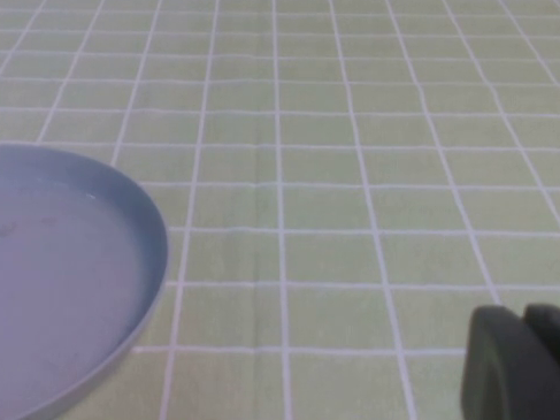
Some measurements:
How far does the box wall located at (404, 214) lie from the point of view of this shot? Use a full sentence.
The camera can't see the box wall from here.

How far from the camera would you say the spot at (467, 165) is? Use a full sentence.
Seen from the camera, the spot at (467, 165) lies at a depth of 42.6 cm.

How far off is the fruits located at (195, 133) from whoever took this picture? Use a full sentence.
The camera can't see the fruits from here.

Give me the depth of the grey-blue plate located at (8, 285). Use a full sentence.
The z-distance from the camera to the grey-blue plate located at (8, 285) is 33.0 cm.

